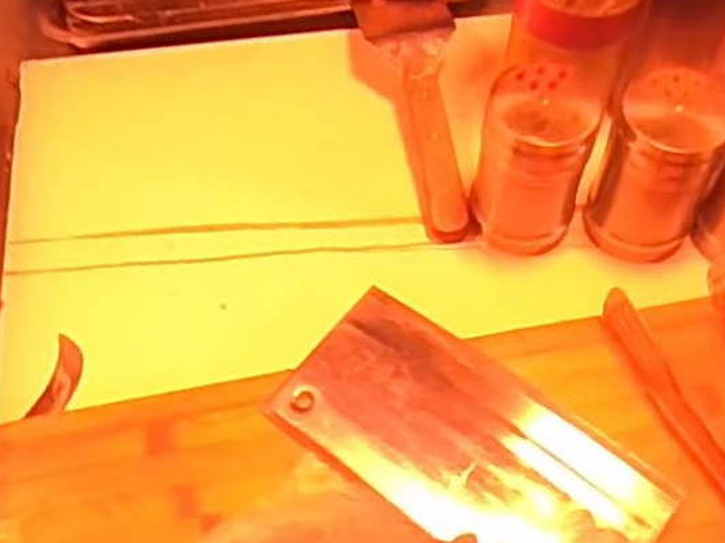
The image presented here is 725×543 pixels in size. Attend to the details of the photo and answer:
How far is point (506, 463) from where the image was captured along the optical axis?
465 millimetres

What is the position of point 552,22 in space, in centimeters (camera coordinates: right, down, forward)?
(11.0, -14.5, 51.1)

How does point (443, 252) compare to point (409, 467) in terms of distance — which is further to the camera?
point (443, 252)

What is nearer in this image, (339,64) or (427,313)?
(427,313)

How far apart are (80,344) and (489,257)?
25.1 centimetres

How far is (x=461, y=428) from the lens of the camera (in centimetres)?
47.5

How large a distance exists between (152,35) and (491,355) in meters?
0.342

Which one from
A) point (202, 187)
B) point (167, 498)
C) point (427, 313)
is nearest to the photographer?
point (167, 498)

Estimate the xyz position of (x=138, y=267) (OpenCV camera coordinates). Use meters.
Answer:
(-0.135, -0.002, 0.542)

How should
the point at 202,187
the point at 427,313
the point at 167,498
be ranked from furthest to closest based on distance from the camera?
the point at 202,187 → the point at 427,313 → the point at 167,498

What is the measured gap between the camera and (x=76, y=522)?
0.447 meters

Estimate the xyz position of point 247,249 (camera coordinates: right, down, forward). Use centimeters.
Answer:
(-7.1, -1.3, 55.1)

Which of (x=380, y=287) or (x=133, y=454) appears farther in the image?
(x=380, y=287)

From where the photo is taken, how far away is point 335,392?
0.484m

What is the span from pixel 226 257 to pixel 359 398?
13.0 centimetres

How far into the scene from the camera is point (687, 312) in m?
0.509

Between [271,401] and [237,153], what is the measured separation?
0.205 meters

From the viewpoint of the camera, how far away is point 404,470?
46.3cm

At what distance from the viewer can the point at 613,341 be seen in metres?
0.493

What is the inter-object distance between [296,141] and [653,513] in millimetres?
339

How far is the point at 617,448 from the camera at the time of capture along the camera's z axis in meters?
0.460

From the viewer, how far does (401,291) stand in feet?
1.752

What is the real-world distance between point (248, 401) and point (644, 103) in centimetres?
27.0
